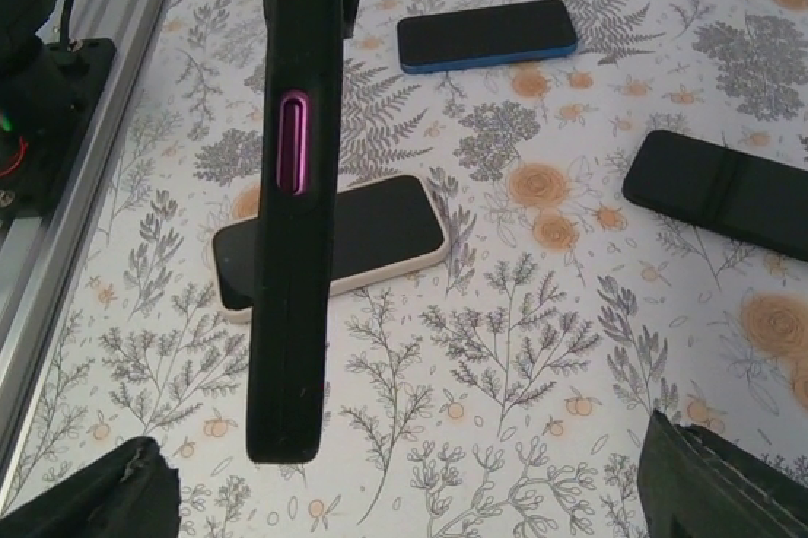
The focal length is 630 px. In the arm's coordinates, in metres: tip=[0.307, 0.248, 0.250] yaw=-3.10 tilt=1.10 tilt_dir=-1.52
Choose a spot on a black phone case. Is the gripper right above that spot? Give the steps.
Black phone case: pixel (288, 328)
Spot straight below the gripper: below the image
Offset right in the image ≈ -0.020 m
Offset up in the image ≈ 0.018 m
Image right, in the arm's axes = (cos(yaw), sin(yaw)) = (cos(-3.10), sin(-3.10)) = (-0.999, -0.042)
Image up, in the arm's axes = (-sin(yaw), cos(yaw)) = (0.042, -0.999)
Move = offset right × image right + offset up × image up = -0.020 × (-0.999, -0.042) + 0.018 × (0.042, -0.999) = (0.021, -0.017) m
Goal = tip + move = (0.307, 0.248) + (0.021, -0.017) = (0.328, 0.231) m
Distance to move = √(0.021² + (-0.017)²) = 0.027 m
Lined up (within 0.02 m)? 0.027 ≥ 0.02, so no
